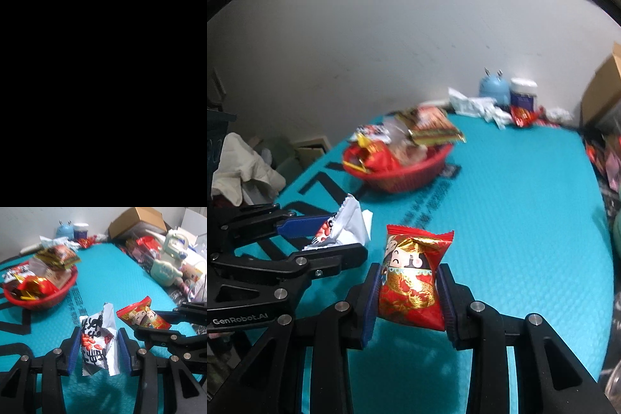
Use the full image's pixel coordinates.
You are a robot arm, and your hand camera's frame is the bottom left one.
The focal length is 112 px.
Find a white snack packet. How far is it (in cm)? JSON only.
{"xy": [98, 340], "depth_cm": 10.5}
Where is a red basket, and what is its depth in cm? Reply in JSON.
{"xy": [44, 302], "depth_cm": 17.4}
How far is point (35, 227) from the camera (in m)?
0.370
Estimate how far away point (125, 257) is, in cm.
41.2
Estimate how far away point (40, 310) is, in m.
0.223
